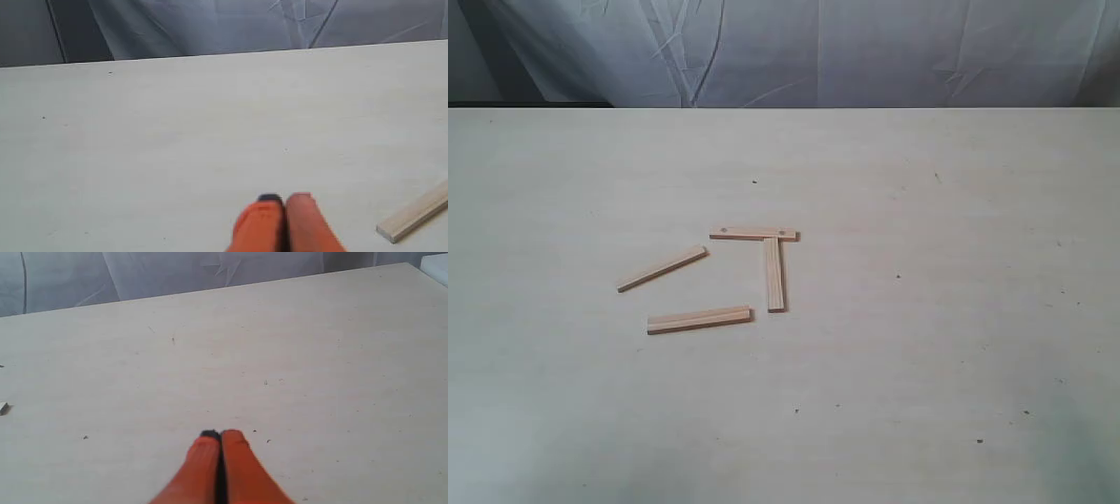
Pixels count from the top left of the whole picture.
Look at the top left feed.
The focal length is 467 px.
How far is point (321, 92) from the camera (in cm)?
57.8
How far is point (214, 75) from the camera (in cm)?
62.7
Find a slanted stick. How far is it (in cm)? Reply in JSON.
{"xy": [428, 207], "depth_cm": 38.7}
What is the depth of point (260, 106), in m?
0.551
